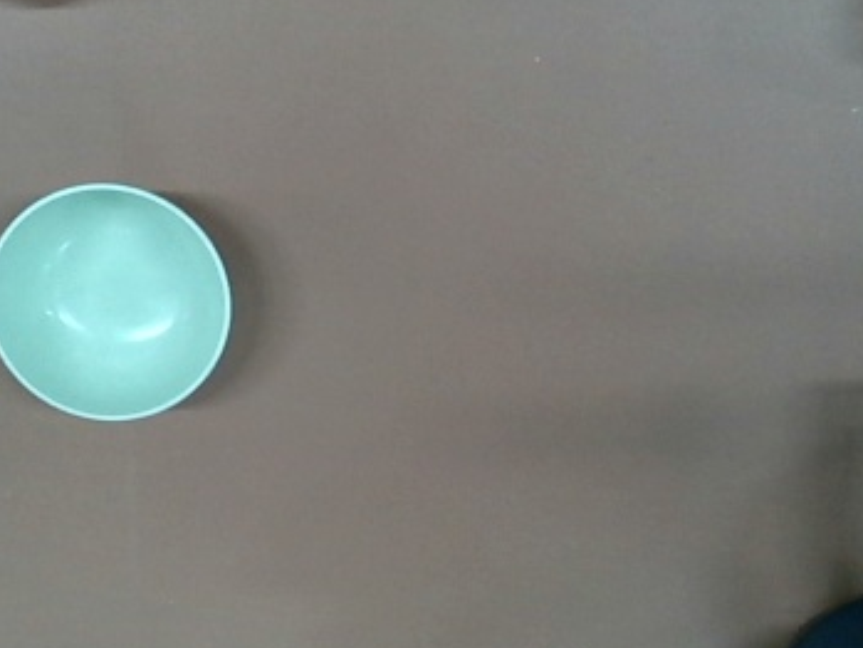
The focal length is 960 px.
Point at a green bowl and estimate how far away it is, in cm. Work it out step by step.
Location: (107, 295)
Endpoints: (108, 184), (108, 419)
Size in pixels = 419 − 184 = 235 px
Physical size ≈ 13.8 cm
Distance from the camera = focal length × physical size ÷ size in pixels = 960 × 13.8 ÷ 235 = 56.4 cm
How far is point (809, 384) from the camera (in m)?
0.611
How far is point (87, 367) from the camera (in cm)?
58.2
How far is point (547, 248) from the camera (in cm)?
58.4
